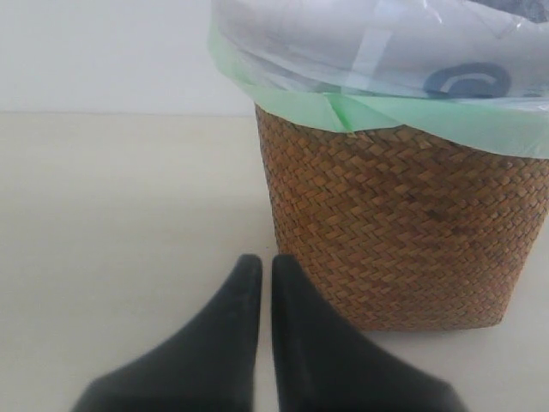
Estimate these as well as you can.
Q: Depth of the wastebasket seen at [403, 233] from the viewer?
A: 0.260 m
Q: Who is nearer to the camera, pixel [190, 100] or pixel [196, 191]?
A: Pixel [196, 191]
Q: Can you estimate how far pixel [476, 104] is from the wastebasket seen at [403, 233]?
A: 0.097 m
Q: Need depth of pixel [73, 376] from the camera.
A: 0.303 m
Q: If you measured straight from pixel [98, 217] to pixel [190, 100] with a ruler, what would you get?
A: 0.278 m
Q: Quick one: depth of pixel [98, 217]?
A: 0.461 m
